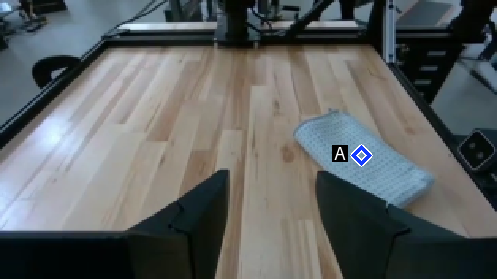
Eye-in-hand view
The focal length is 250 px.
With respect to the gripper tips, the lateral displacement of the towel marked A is 15.3 cm right.
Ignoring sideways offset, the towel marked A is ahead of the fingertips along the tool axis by 24.6 cm.
